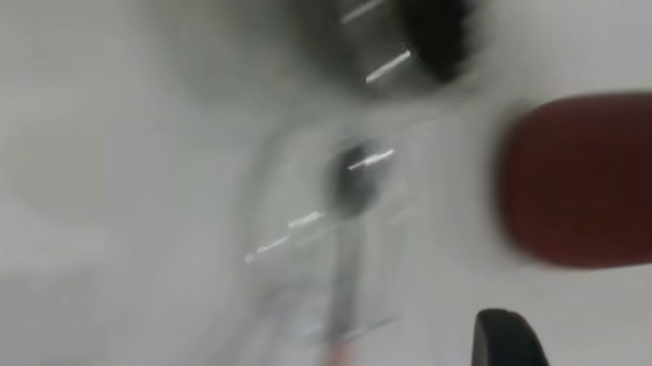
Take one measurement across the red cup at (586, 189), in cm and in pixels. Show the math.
True span ~ 8.8 cm
Opposite edges: (585, 267), (588, 96)
Span in the image = sqrt((588 - 585)**2 + (267 - 96)**2) = 171 px
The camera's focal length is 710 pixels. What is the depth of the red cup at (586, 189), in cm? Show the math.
Depth = focal length * true span / span in the image = 710 * 8.8 / 171 = 36.5 cm
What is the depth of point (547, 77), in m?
0.434
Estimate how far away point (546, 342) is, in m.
0.421
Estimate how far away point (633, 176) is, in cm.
33.2
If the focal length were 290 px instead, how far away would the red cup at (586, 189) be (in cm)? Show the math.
Depth = focal length * true span / span in the image = 290 * 8.8 / 171 = 14.9 cm
